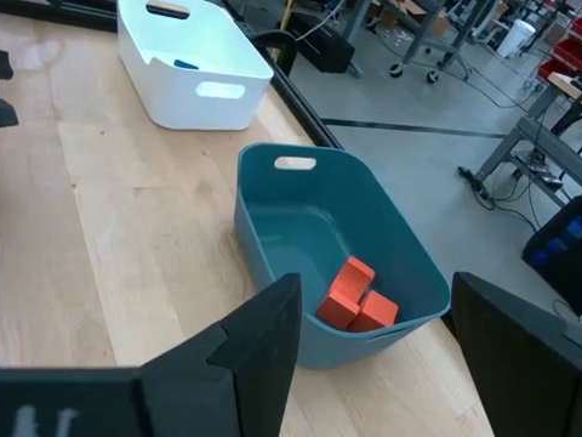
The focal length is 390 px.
approach-axis distance from the jaw tips to the teal tray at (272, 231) - 0.276 m.
lateral correction for the teal tray - Left.
